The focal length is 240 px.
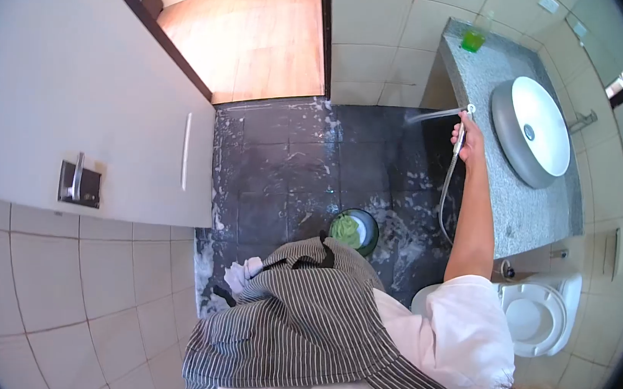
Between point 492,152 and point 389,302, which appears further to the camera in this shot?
point 492,152

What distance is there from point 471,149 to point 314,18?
6.061 ft

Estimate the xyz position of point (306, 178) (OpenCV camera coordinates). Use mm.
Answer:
(-27, -94, 1380)

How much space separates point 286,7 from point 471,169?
214.6cm

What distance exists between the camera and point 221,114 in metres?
1.51

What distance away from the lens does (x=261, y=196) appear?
134.9cm

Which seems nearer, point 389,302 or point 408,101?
point 389,302

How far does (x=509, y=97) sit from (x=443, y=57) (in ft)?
1.25

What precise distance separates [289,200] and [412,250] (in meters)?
0.80

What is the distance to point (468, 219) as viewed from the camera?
1.219ft

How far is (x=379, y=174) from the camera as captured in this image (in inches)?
53.91

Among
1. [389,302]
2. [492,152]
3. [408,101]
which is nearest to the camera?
[389,302]

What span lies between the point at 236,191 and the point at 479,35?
4.942 feet

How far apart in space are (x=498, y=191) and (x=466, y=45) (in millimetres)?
628

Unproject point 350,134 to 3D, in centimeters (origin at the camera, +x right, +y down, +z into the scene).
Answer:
(24.1, -36.3, 140.4)

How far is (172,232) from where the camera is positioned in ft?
3.67

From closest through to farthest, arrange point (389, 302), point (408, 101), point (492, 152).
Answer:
1. point (389, 302)
2. point (492, 152)
3. point (408, 101)

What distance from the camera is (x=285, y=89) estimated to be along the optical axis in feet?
4.80

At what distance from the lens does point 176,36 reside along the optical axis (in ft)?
5.81

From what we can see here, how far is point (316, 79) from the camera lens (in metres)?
1.49

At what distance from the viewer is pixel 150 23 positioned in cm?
67.4

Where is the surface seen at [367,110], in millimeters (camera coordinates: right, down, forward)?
(368, -543, 1434)
